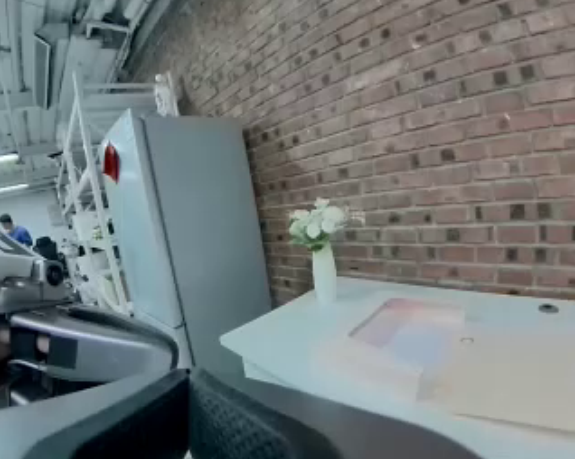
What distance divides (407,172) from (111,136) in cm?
117.8

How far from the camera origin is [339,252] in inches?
46.20

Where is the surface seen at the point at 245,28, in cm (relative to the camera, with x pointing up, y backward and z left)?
(101.6, -120.3, 14.7)

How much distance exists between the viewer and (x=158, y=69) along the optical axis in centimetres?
182.7

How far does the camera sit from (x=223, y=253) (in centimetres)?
117.3

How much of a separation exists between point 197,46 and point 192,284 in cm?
145.0

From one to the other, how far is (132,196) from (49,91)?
2.64 metres

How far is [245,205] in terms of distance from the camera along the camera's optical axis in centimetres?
129.1

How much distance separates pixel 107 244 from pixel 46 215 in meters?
3.47

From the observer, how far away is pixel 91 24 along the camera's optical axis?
139.6 cm

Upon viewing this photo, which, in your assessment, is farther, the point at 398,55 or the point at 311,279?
the point at 311,279

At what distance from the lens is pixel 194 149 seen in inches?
42.42

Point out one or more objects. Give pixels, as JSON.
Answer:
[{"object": "folder", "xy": [525, 376]}]

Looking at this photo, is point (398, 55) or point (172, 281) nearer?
point (398, 55)

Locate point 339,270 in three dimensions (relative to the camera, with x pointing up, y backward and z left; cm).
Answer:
(-16.9, -119.0, -22.0)

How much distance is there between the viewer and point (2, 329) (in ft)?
0.33

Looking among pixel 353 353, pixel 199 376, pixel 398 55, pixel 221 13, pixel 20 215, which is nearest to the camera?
pixel 199 376

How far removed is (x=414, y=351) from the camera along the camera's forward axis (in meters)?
0.59
